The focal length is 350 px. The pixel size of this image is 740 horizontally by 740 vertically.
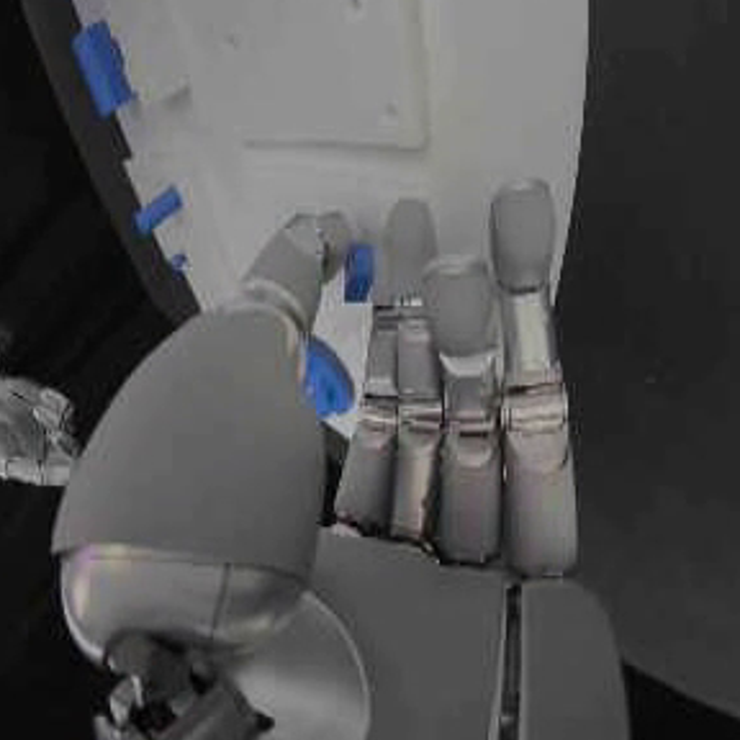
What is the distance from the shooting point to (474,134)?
9.7 cm

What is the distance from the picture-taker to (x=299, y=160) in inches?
5.75

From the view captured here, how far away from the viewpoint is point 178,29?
0.430 ft

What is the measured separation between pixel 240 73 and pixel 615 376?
18.9 cm

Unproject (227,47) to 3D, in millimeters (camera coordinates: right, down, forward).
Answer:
(-61, -116, 118)

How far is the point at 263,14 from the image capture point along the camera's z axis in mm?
99

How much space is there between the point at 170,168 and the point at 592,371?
11.04 inches

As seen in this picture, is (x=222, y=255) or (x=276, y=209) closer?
(x=276, y=209)

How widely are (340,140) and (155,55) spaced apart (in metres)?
0.129

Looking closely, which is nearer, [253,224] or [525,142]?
[525,142]

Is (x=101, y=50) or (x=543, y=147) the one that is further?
(x=101, y=50)

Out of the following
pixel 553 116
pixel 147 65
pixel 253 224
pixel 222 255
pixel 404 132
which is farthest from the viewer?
pixel 222 255

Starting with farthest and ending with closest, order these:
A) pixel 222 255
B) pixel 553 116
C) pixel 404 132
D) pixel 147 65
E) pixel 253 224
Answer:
pixel 222 255 → pixel 253 224 → pixel 147 65 → pixel 404 132 → pixel 553 116

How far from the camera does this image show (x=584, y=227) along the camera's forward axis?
0.314 feet

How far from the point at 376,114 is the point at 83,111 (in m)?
0.511

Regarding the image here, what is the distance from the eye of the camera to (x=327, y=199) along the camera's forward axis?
0.471 feet

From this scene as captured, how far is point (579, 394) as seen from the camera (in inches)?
5.32

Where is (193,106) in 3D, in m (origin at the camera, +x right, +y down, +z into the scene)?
(-0.105, -0.129, 0.166)

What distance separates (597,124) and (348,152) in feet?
0.304

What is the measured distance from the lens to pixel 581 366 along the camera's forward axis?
0.416 feet

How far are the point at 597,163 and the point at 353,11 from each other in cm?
8.2

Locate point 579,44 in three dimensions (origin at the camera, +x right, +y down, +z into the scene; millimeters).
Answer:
(57, -65, 65)

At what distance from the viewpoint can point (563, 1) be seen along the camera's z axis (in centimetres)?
6.0
